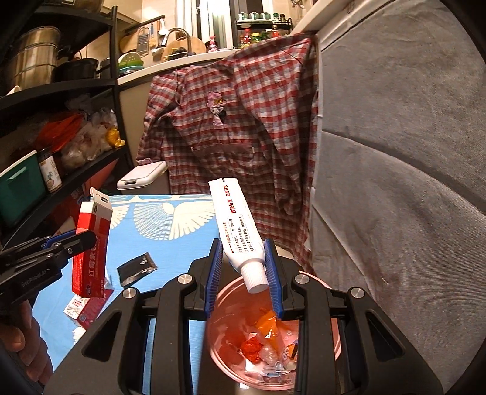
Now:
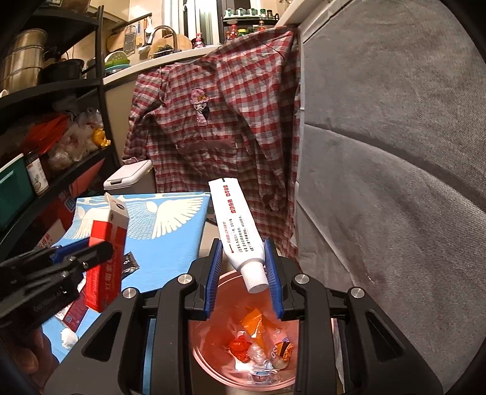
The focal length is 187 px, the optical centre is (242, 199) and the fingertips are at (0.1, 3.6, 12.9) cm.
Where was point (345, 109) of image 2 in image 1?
[364, 119]
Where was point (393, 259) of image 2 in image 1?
[407, 261]
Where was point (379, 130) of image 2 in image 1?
[397, 141]
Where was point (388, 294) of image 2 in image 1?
[402, 295]
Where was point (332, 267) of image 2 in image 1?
[346, 270]
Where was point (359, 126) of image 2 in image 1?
[377, 136]
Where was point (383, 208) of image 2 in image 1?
[399, 214]
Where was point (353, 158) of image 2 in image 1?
[371, 166]
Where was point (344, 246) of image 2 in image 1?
[360, 250]
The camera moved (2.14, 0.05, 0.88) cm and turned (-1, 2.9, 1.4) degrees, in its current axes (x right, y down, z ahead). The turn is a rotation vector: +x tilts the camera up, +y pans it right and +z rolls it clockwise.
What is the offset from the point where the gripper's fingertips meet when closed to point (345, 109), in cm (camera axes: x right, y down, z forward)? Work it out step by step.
Match in image 1: (364, 119)
Lens distortion: too large to triangulate
Depth by eye ~ 21.3 cm
Right of the camera ~ 14.4 cm
Down from the camera ~ -12.7 cm
From the fingertips = (right, down, depth) - fingertips = (14.4, -12.7, 21.3) - (0.1, 3.6, 12.9) = (14.3, -16.3, 8.4) cm
Would the fingertips close on that exact spot? no
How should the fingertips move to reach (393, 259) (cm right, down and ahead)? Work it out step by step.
Match in image 1: (407, 261)
Lens distortion: too large to triangulate
Depth by eye ~ 13.8 cm
Right of the camera ~ 15.5 cm
Down from the camera ~ 6.2 cm
From the fingertips = (right, down, depth) - fingertips = (15.5, 6.2, 13.8) - (0.1, 3.6, 12.9) = (15.4, 2.6, 0.9) cm
Would the fingertips close on that exact spot? no
